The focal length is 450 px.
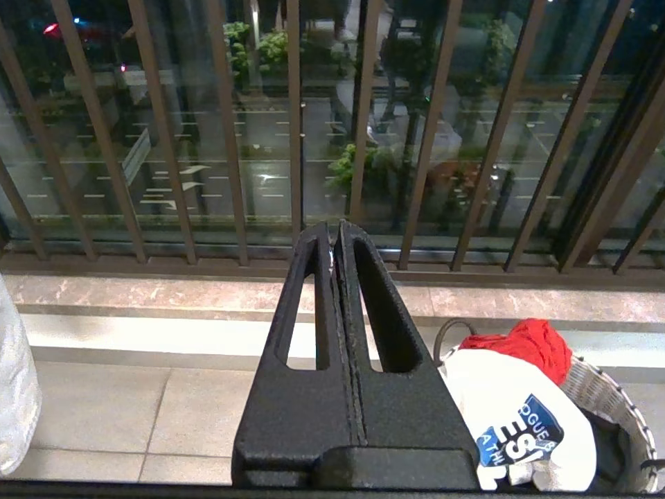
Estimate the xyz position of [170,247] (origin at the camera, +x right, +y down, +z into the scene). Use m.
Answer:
(-0.418, -0.004, 1.123)

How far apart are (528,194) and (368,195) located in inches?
13.93

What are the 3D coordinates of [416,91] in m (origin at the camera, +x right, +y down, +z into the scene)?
(0.156, -0.298, 0.867)

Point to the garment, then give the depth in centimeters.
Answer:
(512, 409), 74.4 centimeters

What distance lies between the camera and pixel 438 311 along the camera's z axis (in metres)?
1.110

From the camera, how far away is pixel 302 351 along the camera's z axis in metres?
1.167

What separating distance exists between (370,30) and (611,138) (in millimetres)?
537

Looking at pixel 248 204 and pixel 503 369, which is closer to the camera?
pixel 503 369

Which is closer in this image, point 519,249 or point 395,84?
point 395,84

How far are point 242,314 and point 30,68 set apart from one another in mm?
682

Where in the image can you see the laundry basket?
(610, 388)

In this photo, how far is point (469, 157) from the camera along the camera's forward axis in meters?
0.970

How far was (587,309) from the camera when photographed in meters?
1.129

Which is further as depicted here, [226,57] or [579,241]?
[579,241]

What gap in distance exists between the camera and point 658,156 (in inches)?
37.55

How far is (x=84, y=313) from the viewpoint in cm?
109.2

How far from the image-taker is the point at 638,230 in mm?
1078

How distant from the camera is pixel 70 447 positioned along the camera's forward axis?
3.644 ft

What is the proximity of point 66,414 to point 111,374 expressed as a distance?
0.508 ft
